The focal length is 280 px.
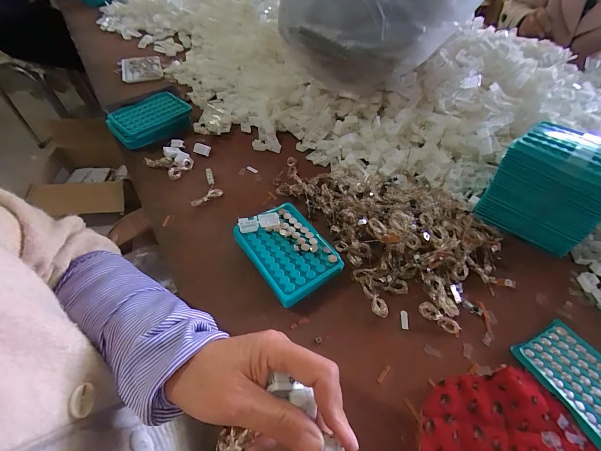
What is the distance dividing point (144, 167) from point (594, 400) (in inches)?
27.41

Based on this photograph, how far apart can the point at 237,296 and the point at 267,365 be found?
18.2cm

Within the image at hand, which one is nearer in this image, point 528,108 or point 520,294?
point 520,294

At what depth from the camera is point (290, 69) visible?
62.4 cm

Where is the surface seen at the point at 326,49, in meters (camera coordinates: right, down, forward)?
(0.044, -0.298, 0.482)

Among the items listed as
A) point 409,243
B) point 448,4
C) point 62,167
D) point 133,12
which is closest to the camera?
point 409,243

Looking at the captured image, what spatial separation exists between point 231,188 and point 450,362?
0.404 meters

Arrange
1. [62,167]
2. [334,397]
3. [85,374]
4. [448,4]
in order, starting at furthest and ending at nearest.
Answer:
1. [62,167]
2. [448,4]
3. [85,374]
4. [334,397]

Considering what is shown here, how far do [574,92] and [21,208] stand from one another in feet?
3.003

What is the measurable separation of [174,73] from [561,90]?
0.885 metres

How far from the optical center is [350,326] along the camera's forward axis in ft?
1.142

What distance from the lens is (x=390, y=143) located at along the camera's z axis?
1.810ft

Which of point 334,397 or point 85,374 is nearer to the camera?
point 334,397

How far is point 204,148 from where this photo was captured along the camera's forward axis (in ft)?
1.786

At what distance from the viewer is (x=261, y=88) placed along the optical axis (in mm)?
646

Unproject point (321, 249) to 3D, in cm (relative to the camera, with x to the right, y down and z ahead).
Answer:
(2.7, 3.1, 37.8)

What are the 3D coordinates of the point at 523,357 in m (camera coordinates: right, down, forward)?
(0.255, 0.151, 0.325)

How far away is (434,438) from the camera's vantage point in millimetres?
272

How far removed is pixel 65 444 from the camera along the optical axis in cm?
19.5

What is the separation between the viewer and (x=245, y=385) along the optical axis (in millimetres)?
195

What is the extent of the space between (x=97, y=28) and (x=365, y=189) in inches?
45.57

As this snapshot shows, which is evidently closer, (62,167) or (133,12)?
(133,12)

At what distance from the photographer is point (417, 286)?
0.391 m
